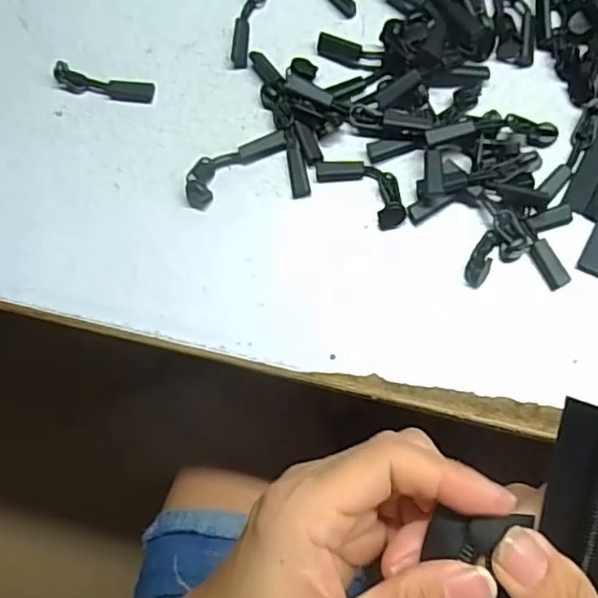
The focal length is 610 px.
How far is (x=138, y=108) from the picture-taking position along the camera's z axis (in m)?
0.33

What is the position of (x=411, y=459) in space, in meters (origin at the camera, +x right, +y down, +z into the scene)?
(0.033, 0.048, 0.175)

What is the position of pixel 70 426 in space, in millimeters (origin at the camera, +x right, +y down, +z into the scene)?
(-531, 300, 1422)

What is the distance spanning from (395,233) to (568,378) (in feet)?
0.34

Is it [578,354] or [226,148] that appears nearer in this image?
[578,354]

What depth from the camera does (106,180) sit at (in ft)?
1.06

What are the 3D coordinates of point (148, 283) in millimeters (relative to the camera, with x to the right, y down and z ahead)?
(-75, -7, 309)

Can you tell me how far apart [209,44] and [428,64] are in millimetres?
117

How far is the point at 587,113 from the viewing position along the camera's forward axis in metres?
0.29

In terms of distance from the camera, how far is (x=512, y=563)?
0.17m

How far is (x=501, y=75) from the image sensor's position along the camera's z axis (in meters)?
0.30

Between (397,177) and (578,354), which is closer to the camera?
(578,354)

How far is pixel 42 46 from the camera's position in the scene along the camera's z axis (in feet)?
1.14

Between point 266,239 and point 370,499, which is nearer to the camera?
point 370,499

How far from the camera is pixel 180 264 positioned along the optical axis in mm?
308

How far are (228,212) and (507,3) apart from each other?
176 millimetres

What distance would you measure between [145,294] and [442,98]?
0.582 feet

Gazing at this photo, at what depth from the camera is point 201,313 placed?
0.983ft

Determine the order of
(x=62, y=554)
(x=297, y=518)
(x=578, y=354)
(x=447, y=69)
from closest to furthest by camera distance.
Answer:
(x=297, y=518) → (x=578, y=354) → (x=447, y=69) → (x=62, y=554)

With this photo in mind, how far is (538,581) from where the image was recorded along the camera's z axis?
0.571 feet

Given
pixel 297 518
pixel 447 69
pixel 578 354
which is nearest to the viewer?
pixel 297 518

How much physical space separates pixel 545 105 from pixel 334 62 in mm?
108

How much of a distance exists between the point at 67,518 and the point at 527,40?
1.47 meters
